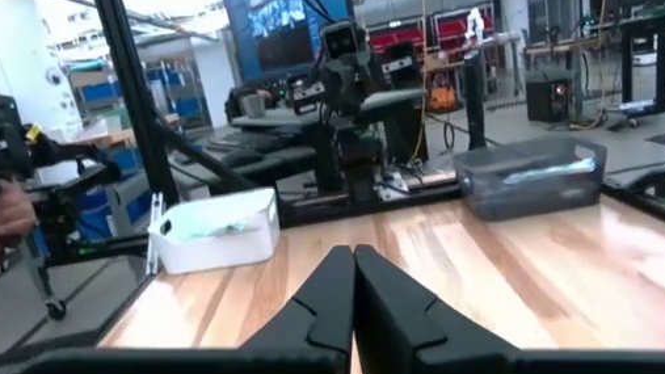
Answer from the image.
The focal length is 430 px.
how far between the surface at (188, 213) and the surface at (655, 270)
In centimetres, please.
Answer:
66.9 centimetres
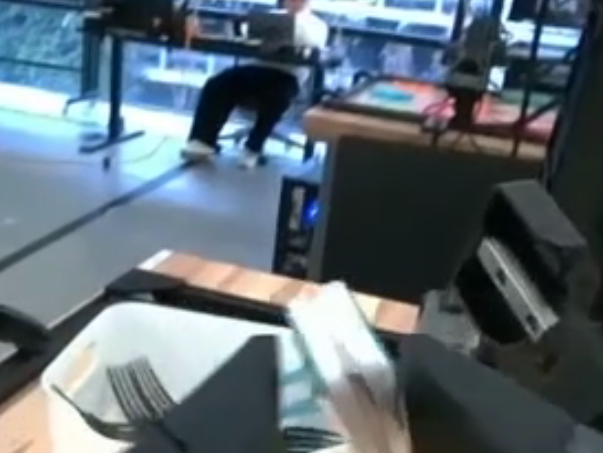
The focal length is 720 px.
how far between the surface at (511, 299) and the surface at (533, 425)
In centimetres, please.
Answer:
17.8 centimetres
